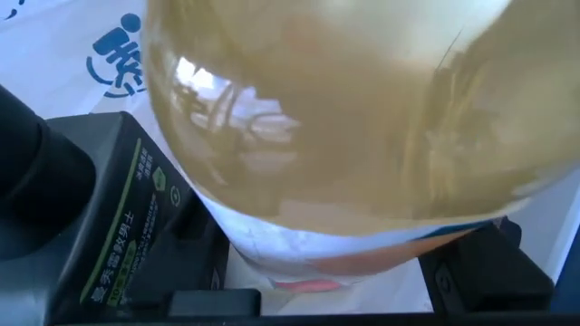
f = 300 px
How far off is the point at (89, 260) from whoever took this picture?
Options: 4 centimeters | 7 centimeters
7 centimeters
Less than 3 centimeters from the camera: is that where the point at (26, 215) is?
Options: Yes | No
No
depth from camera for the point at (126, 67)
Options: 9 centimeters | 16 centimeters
16 centimeters
